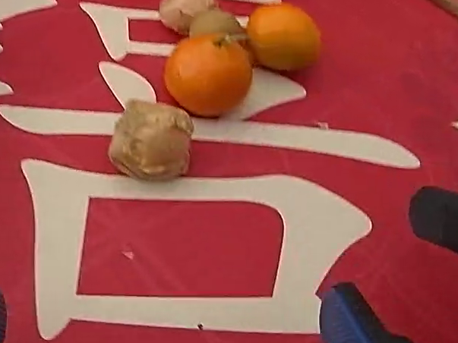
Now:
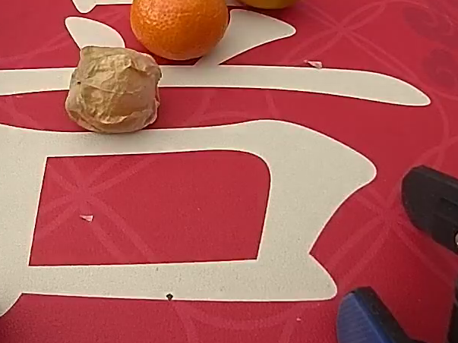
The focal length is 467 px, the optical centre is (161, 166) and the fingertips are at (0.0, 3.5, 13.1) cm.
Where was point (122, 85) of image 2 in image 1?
[165, 140]
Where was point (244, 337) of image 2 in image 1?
out of view
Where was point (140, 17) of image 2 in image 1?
[175, 74]
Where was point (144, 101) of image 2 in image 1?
[179, 154]
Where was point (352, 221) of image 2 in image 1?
[351, 268]
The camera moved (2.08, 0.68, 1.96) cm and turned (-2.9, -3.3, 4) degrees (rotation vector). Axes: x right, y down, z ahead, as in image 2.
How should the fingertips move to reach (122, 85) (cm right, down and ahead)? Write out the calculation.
Match in image 1: (165, 140)
Lens distortion: small
Corrected for the turn = (165, 140) rotated by (2.9, 3.3, -4) degrees = (189, 115)
Parallax in x = 189 - 122 = 67 px
Pixels from centre = 189 - 161 = 28 px
Depth = (focal length * move right - pixels from centre * move ahead) / parallax = (467 * 2.08 - 28 * 1.96) / 67 = (971.36 - 54.88) / 67 = 916.48 / 67 = 13.7 cm
Right of the camera = (x - centre x) * depth / focal length = (122 - 161) * 13.7 / 467 = -1.1 cm
Down from the camera = (y - centre y) * depth / focal length = (85 - 166) * 13.7 / 467 = -2.4 cm
Offset = (right, down, depth) - fingertips = (-1.1, -2.4, 13.7) - (0.0, 3.5, 13.1) = (-1.1, -5.9, 0.6) cm
If I closed now, would that point be between the fingertips? no
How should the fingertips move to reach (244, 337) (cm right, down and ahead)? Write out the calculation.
Match in image 1: out of view, so can't triangulate
Depth ~ 11.2 cm
Right of the camera ~ 2.1 cm
Down from the camera ~ 4.3 cm
Offset = (right, down, depth) - fingertips = (2.1, 4.3, 11.2) - (0.0, 3.5, 13.1) = (2.1, 0.8, -1.9) cm
If I closed now, would that point be between the fingertips? maybe
